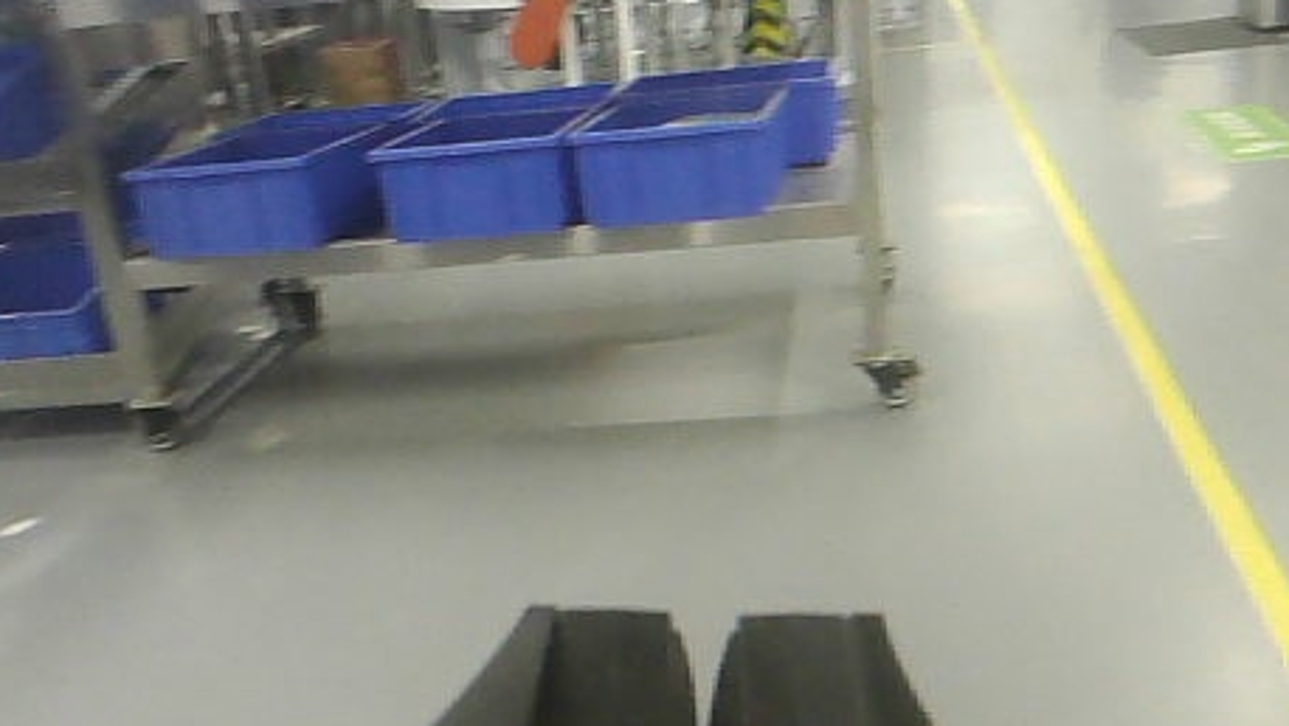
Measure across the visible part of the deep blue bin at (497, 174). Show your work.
Physical span ≈ 33.6 cm
Opposite edges: (380, 183), (571, 169)
Span in pixels = √((571 - 380)² + (183 - 169)²) = 192 px
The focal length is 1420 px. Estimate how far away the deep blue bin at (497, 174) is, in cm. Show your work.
Depth = focal length × physical span / span in pixels = 1420 × 33.6 / 192 = 248.5 cm
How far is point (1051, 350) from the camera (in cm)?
279.9
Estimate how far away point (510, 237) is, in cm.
245.9
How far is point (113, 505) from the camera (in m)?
2.610
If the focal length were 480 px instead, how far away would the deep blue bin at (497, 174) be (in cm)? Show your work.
Depth = focal length × physical span / span in pixels = 480 × 33.6 / 192 = 84.0 cm
